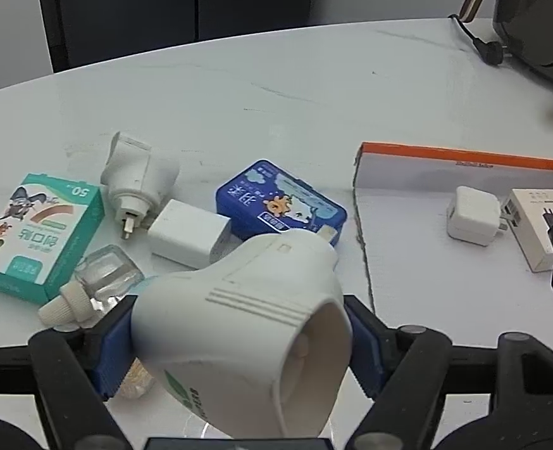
Input: Is the point at <37, 307> nearer than 13 centimeters to the camera or not?
Output: No
Input: Taking depth into account, what's the distance between the green box at <38, 238> and the point at <99, 437> in cm?
Output: 28.5 centimeters
Input: Is it more than 13 centimeters from the camera to the green box at <38, 238>?
Output: Yes
Input: From this vantage point, how far off is the point at <74, 14> in cm?
Output: 112.0 centimeters
Input: Camera-wise, the point at <99, 437> or the point at <162, 201>, which is closer?
Output: The point at <99, 437>
Input: Determine whether the point at <254, 224> is located at a distance greater than 20 centimeters from the camera.
Output: Yes
